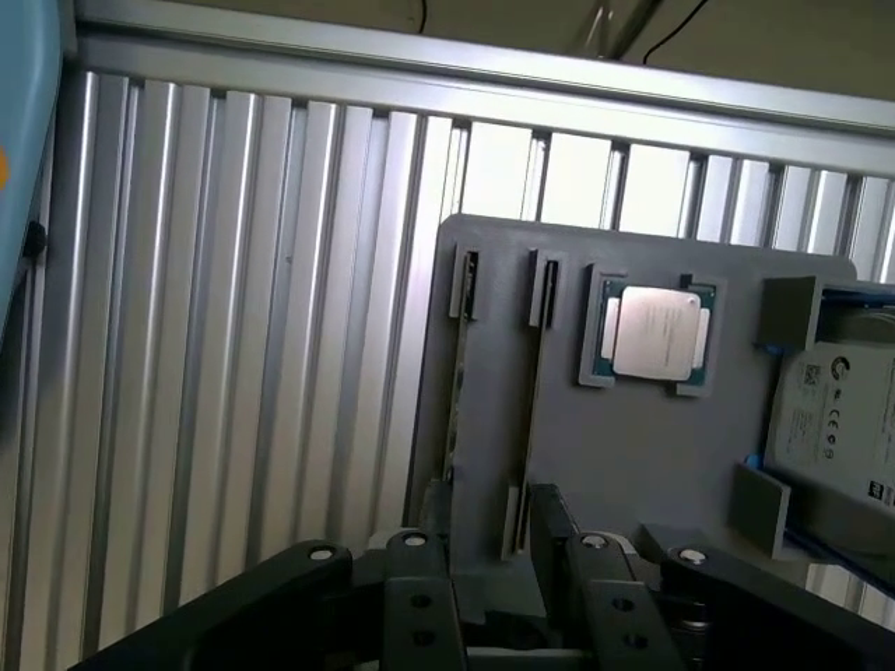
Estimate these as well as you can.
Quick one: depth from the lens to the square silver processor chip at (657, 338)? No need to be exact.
~26 centimeters.
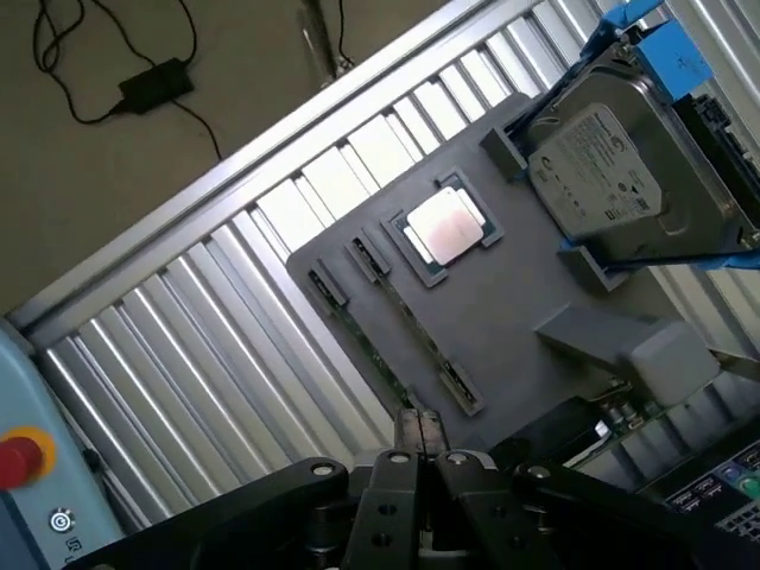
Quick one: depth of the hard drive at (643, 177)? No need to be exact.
~21 centimeters.
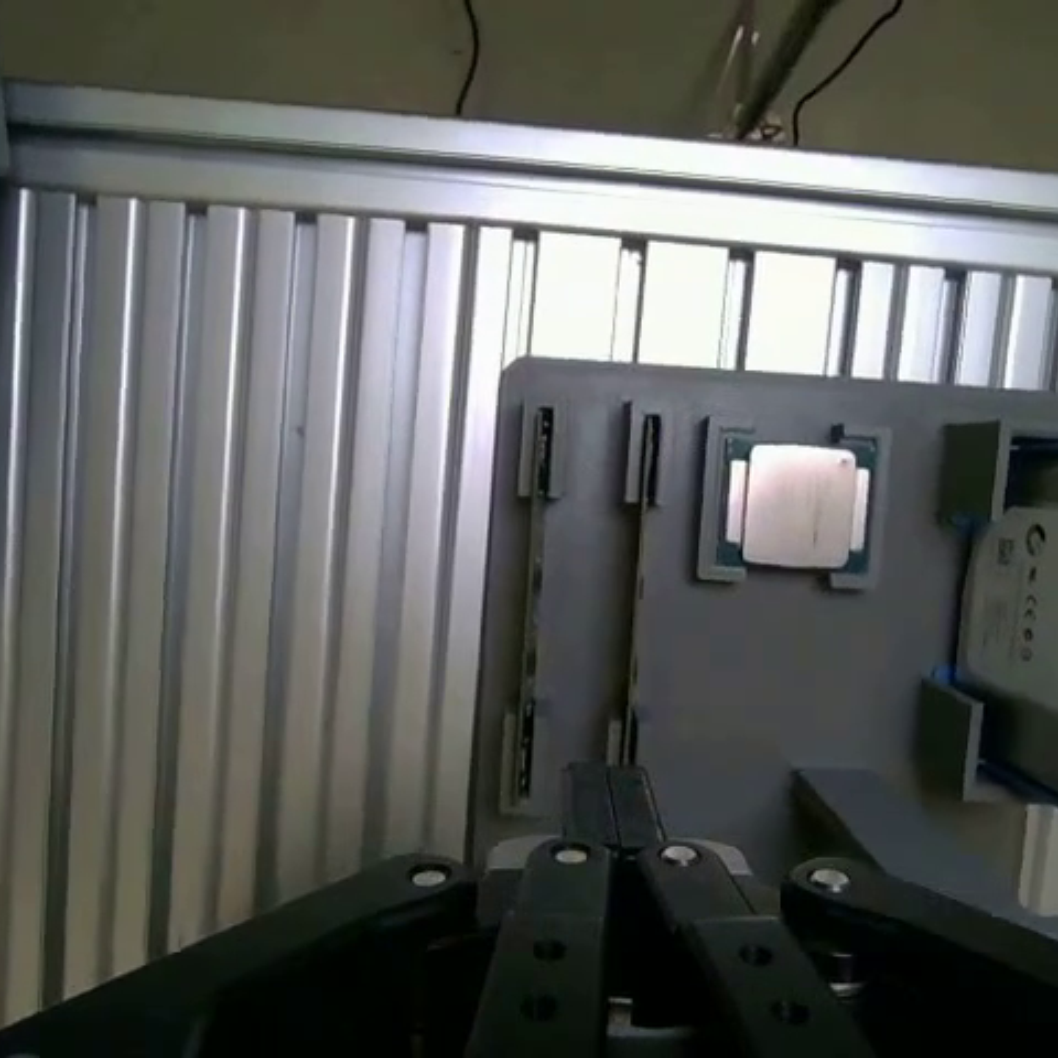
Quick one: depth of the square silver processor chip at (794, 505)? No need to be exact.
~30 centimeters.
